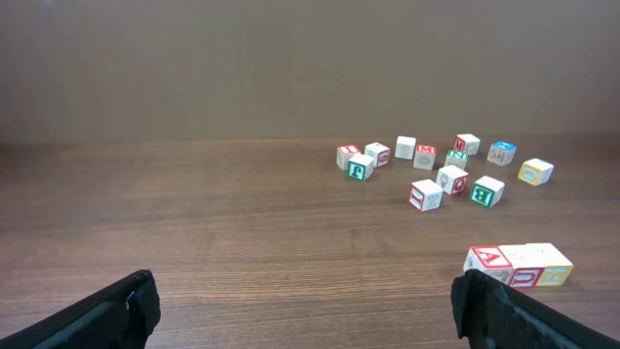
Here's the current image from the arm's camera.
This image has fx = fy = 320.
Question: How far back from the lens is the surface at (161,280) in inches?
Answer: ~12.5 in

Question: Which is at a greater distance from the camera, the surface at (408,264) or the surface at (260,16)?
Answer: the surface at (260,16)

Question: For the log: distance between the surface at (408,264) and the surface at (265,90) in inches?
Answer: ~15.7 in

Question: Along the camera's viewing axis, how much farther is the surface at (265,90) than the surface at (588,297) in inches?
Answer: ~10.9 in

